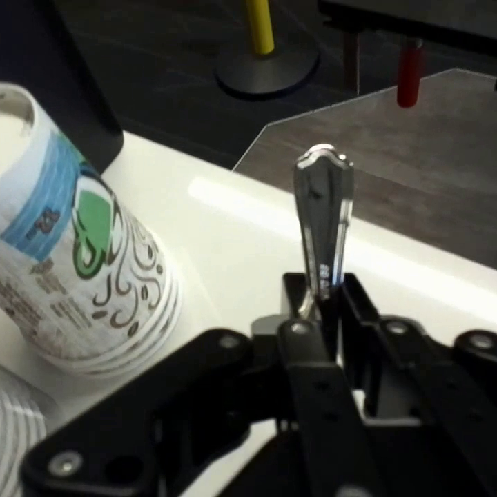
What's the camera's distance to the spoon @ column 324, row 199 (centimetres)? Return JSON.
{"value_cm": 16.2}
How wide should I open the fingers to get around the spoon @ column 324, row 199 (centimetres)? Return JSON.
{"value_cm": 1.6}
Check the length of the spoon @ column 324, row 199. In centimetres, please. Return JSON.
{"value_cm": 5.1}
